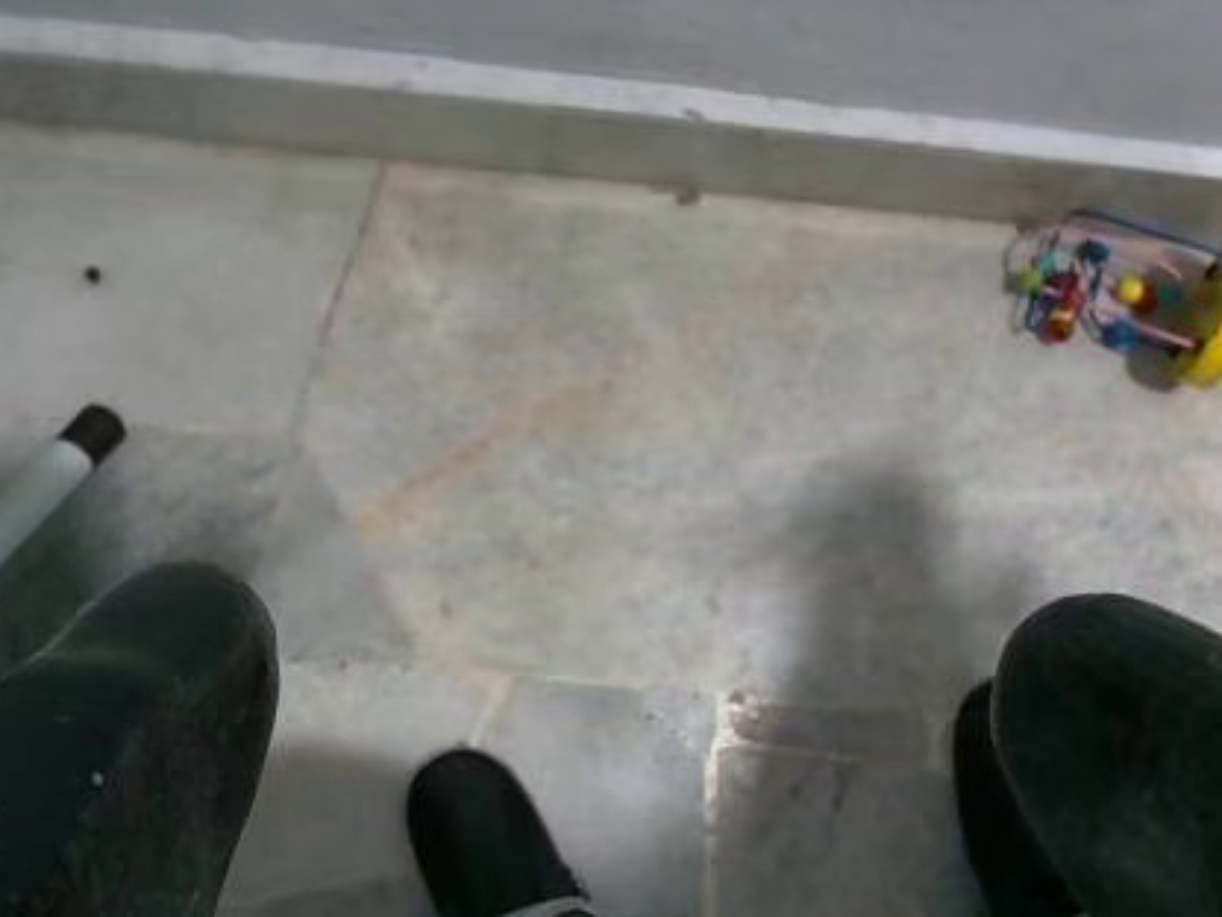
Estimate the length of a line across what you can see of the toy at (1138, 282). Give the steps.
Real span ≈ 7.5 cm
Edges: (1129, 353), (1147, 225)
Apparent span = √((1147 - 1129)² + (353 - 225)²) = 129 px
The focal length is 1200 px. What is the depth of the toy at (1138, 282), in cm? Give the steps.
Depth = focal length · real span / apparent span = 1200 · 7.5 / 129 = 69.8 cm
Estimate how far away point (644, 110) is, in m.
0.61
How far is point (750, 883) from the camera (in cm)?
64.2
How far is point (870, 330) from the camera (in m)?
0.68
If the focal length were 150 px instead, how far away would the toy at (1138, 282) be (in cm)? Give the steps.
Depth = focal length · real span / apparent span = 150 · 7.5 / 129 = 8.7 cm
